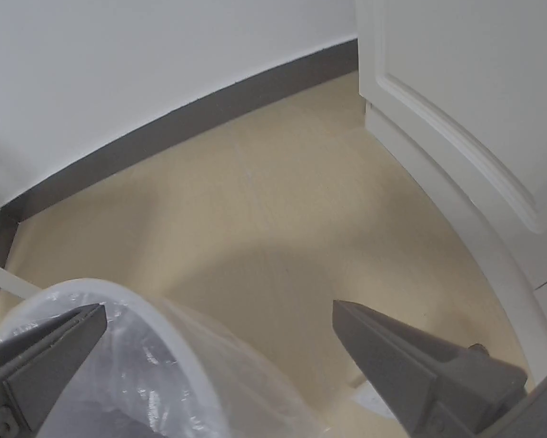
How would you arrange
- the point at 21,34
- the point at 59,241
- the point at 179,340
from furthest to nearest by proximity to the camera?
the point at 59,241
the point at 21,34
the point at 179,340

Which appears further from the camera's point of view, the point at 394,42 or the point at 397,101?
the point at 397,101

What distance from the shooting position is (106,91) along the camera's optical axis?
0.412 m

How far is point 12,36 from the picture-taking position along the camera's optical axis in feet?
0.722

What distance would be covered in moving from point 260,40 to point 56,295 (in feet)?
1.886

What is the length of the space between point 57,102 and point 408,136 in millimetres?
709

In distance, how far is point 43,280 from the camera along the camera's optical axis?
43.1 cm

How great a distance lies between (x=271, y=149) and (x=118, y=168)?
0.423 m

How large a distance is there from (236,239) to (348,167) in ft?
0.798

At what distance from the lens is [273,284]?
372mm

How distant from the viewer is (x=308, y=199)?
17.14 inches

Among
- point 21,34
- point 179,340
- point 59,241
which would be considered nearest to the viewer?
point 179,340

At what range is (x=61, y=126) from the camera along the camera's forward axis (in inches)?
16.51

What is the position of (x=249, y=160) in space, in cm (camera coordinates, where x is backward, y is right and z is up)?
(-51.0, -4.8, 12.2)

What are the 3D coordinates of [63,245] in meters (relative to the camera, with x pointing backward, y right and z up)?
(-0.481, -0.522, -0.085)

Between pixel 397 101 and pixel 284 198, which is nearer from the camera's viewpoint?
pixel 397 101

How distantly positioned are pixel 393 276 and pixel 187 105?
53.7 centimetres

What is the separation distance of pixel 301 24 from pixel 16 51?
63.3 centimetres

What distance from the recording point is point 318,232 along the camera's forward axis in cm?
40.1

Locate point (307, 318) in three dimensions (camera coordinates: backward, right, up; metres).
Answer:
(-0.339, 0.050, -0.137)

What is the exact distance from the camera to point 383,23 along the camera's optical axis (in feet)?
0.853

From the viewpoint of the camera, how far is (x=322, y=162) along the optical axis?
470 mm

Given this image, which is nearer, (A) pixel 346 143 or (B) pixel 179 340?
(B) pixel 179 340
